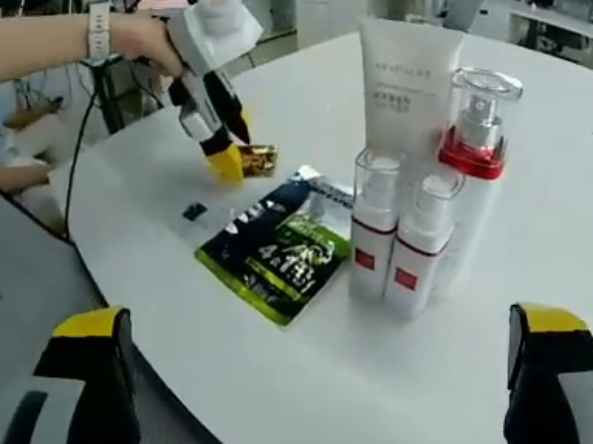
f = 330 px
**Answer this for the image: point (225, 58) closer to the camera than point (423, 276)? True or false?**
false

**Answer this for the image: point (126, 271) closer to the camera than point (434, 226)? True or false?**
false

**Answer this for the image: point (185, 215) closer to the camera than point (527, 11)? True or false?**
true

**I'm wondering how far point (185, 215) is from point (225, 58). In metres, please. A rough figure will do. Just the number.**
0.16

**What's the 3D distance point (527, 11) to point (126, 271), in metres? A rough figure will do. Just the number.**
2.70

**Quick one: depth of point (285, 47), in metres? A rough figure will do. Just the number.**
3.07

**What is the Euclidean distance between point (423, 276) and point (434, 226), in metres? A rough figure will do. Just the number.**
0.04

